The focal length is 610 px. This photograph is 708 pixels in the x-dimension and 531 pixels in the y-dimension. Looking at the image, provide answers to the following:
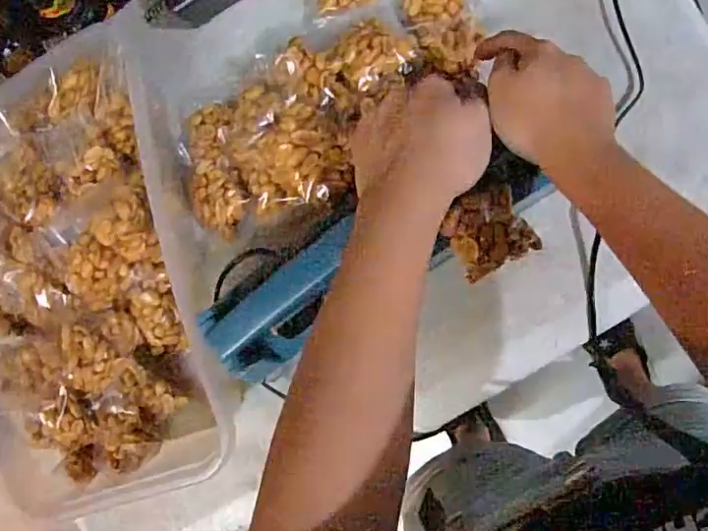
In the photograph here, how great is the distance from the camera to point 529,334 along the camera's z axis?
449 mm

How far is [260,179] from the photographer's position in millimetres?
455

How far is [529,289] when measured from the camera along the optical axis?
0.442 metres

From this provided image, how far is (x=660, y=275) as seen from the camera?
0.257 meters

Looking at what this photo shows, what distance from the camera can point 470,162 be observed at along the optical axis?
31.7cm
